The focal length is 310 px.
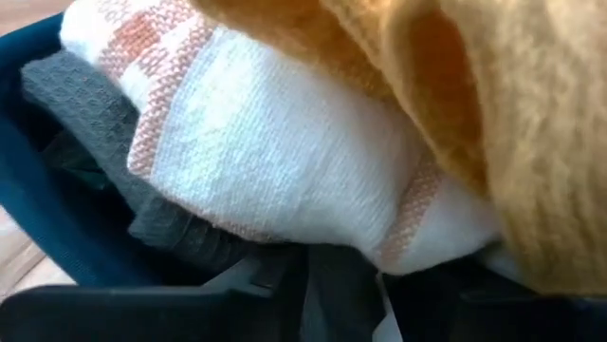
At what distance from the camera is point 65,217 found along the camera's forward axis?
97mm

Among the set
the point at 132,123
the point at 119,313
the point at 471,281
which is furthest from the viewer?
the point at 132,123

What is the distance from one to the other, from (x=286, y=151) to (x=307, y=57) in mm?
19

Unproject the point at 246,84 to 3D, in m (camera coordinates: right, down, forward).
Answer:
(-0.012, -0.018, 0.062)

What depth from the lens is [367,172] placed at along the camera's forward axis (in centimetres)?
6.3

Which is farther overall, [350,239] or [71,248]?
[71,248]

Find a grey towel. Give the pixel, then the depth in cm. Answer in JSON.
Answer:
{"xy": [85, 113], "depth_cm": 9.4}

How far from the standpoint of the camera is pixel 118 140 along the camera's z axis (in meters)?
0.094

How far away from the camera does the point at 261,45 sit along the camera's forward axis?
0.061 metres

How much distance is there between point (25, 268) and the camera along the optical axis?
14.9 cm

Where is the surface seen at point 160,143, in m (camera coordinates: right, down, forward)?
(-0.032, -0.007, 0.067)

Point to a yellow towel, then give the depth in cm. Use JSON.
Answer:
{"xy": [493, 85], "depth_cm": 5.1}

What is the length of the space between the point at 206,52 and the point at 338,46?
27 millimetres

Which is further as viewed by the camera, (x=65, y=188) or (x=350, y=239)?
(x=65, y=188)

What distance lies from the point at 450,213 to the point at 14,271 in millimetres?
194

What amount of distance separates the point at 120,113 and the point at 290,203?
0.216ft

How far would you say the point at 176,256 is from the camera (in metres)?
0.098

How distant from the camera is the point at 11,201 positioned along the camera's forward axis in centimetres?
9.2

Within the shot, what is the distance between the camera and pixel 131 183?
93 mm
